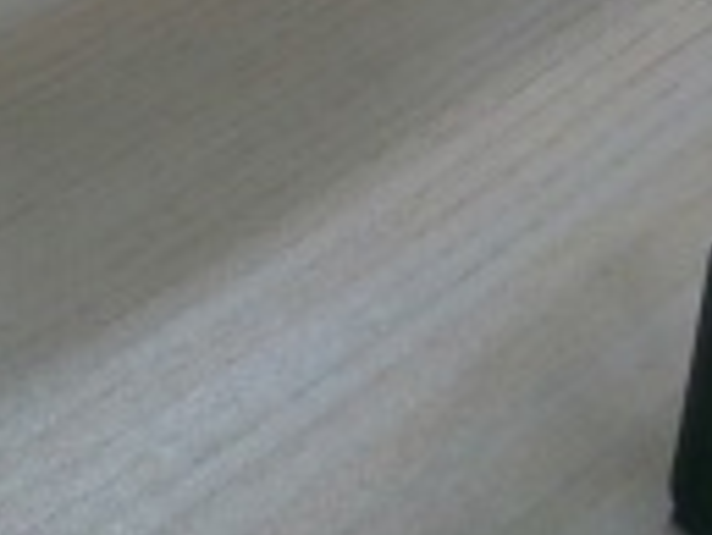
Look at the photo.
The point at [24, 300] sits 11.6 centimeters from the camera.
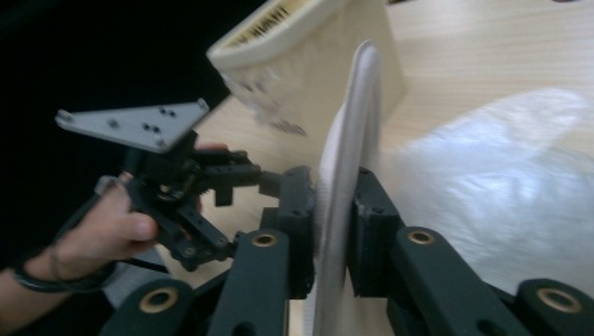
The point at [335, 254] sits 8.2 centimeters from the camera.
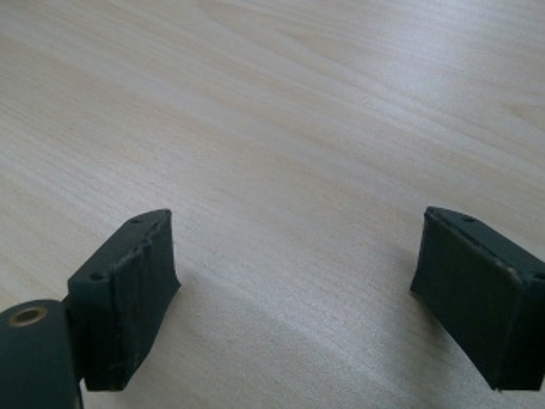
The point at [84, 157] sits 13.5 centimeters from the camera.
